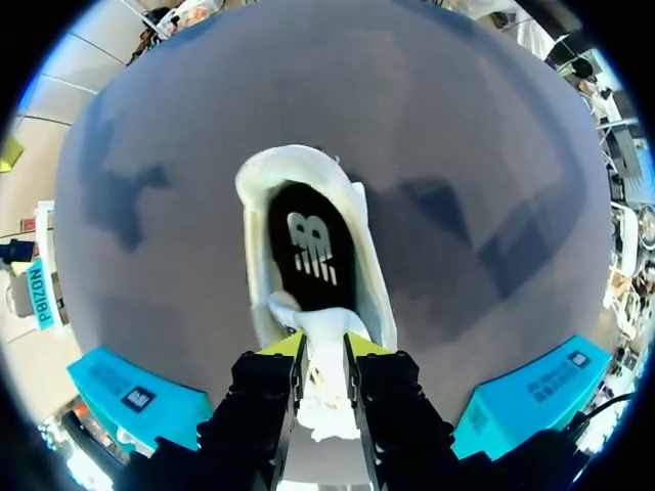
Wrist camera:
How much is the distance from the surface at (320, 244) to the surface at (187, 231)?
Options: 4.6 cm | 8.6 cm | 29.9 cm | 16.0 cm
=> 16.0 cm
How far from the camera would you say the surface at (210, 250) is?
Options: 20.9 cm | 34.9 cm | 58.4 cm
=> 20.9 cm
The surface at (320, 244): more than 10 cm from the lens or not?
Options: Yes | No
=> Yes
